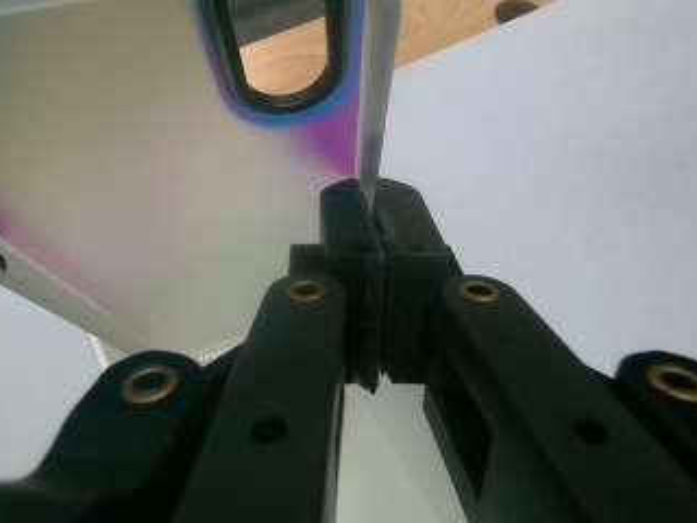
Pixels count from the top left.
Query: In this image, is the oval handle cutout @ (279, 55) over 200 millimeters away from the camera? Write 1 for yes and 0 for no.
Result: 1
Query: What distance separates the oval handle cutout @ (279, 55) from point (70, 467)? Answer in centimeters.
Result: The distance is about 38.5 centimeters.
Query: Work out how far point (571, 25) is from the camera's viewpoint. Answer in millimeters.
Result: 398 millimeters or so.
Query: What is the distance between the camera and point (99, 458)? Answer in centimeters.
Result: Roughly 5.1 centimeters.
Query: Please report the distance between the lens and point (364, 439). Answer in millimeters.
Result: Depth: 240 millimeters.
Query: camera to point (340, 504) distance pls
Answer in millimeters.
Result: Estimated at 227 millimeters.
